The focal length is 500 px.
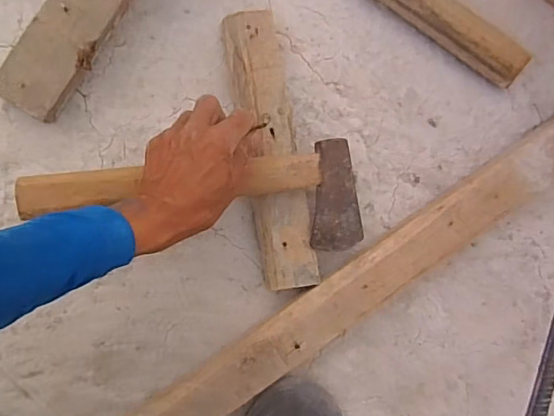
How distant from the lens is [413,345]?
23.14 inches

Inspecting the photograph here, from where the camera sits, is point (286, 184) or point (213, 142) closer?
point (213, 142)

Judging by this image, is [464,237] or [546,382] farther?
[464,237]

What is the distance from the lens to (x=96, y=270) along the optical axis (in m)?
0.36

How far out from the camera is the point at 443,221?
55.5cm

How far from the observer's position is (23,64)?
483mm

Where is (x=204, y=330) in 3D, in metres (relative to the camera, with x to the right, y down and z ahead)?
(-0.080, 0.136, 0.550)

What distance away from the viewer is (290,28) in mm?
575

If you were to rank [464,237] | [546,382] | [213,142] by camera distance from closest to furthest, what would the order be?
[213,142], [546,382], [464,237]

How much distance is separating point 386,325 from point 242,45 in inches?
13.99

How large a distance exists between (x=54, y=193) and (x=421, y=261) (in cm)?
38.7

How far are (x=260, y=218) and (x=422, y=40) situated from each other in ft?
0.97

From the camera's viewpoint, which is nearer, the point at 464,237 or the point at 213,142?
the point at 213,142

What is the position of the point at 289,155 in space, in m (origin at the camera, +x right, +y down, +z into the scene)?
(0.013, -0.054, 0.513)

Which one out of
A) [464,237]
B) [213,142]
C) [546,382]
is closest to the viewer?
[213,142]

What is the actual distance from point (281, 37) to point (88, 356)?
0.41 metres

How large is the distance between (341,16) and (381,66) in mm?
74

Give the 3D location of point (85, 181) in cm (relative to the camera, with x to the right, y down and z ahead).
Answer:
(-18.6, -2.6, 47.9)

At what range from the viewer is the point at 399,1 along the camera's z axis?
58.0 cm

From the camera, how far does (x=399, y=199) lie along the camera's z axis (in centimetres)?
58.8

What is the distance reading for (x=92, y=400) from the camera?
1.720 ft

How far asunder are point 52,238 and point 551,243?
1.858ft

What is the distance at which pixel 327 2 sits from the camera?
58.3cm
